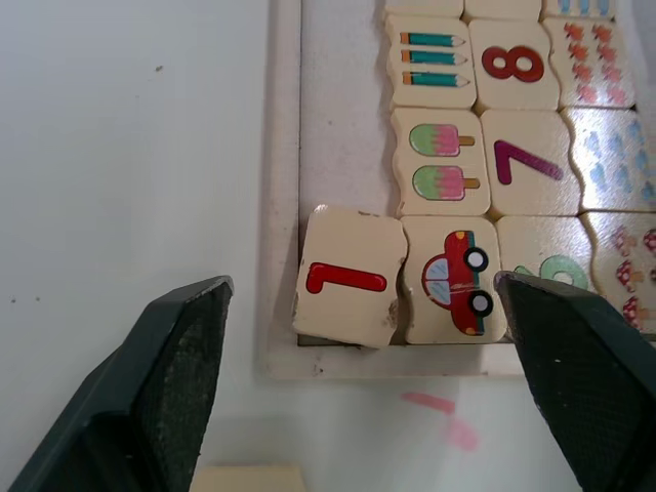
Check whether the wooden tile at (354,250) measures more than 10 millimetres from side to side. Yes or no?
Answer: yes
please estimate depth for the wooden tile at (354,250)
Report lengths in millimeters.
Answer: Somewhere near 109 millimetres.
